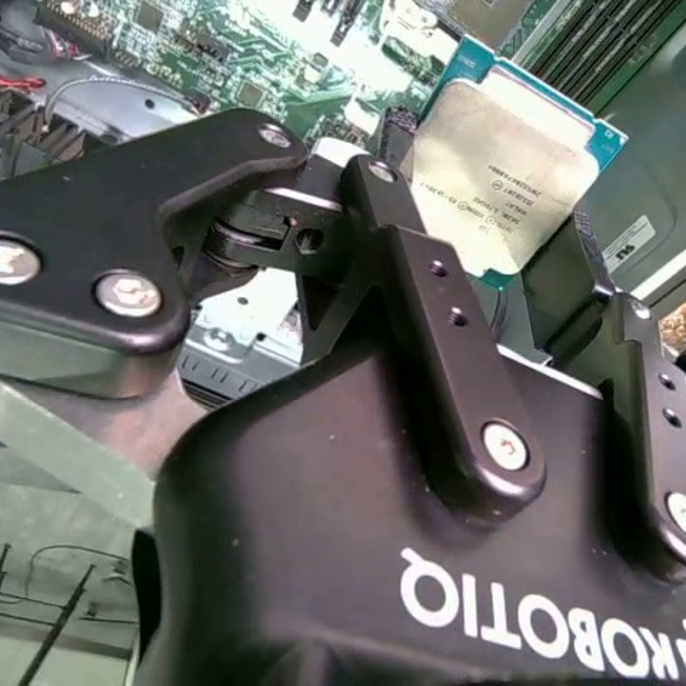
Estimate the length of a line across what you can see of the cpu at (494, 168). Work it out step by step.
True size ≈ 4.0 cm
Opposite edges: (421, 119), (566, 216)
Size in the image = √((566 − 421)² + (216 − 119)²) = 174 px
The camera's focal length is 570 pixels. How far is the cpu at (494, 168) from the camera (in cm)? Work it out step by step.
Distance from the camera = focal length × true size / size in the image = 570 × 4.0 / 174 = 13.1 cm
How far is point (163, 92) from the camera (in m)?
0.33
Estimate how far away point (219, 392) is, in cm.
37.0
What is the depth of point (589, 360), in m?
0.11
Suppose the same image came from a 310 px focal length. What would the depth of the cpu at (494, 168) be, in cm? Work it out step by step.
Distance from the camera = focal length × true size / size in the image = 310 × 4.0 / 174 = 7.1 cm
